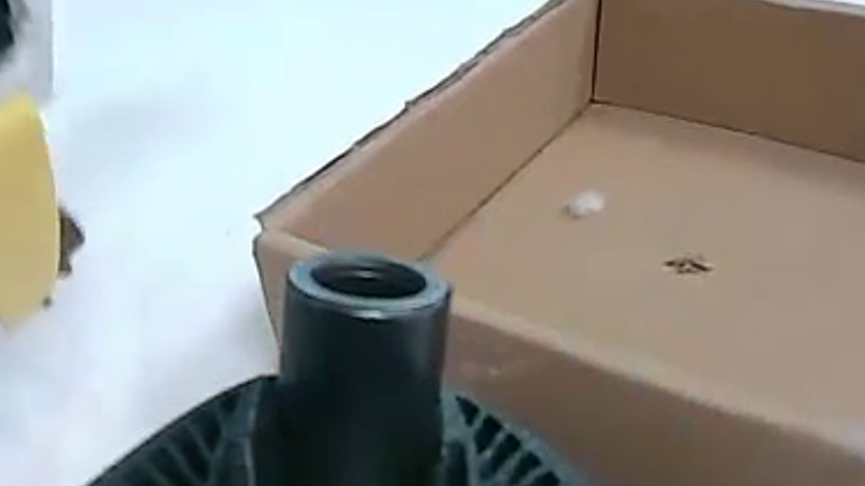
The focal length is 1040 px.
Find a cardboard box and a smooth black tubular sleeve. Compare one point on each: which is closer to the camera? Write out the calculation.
Cardboard box: pixel (771, 336), depth ≈ 23.4 cm
Smooth black tubular sleeve: pixel (359, 422), depth ≈ 11.6 cm
Comparison: 11.6 < 23.4
Closer to the camera: smooth black tubular sleeve
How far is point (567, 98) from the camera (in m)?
0.310
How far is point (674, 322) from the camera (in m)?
0.240
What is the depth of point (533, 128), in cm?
29.8
